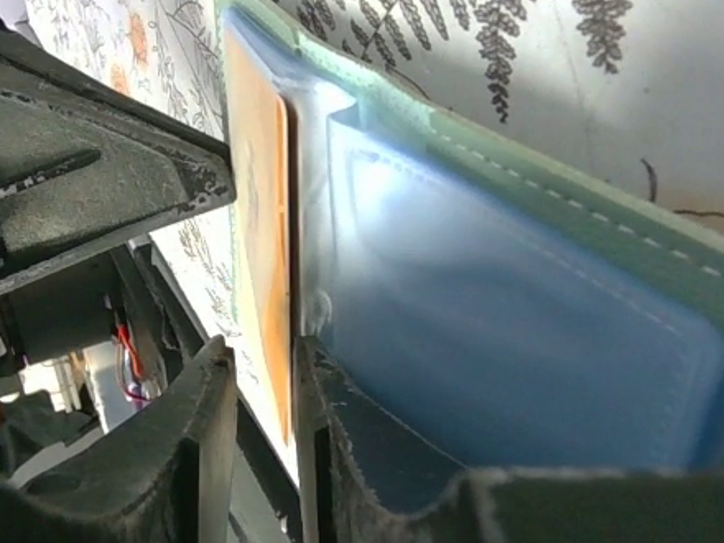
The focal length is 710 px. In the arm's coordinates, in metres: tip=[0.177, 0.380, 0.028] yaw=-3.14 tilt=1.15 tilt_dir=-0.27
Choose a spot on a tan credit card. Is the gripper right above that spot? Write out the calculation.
Tan credit card: pixel (259, 112)
Going straight down, the gripper lands at: (358, 317)
Offset right in the picture ≈ -0.030 m
Offset up in the picture ≈ 0.038 m
Picture right, in the arm's axes = (cos(yaw), sin(yaw)) = (cos(-3.14), sin(-3.14)) = (-1.000, -0.002)
Picture up, in the arm's axes = (-sin(yaw), cos(yaw)) = (0.002, -1.000)
Move = offset right × picture right + offset up × picture up = -0.030 × (-1.000, -0.002) + 0.038 × (0.002, -1.000) = (0.030, -0.038) m
New position = tip + move = (0.177, 0.380) + (0.030, -0.038) = (0.207, 0.342) m
Length of the move = √(0.030² + (-0.038)²) = 0.048 m
Lined up (within 0.02 m)? 0.048 ≥ 0.02, so no
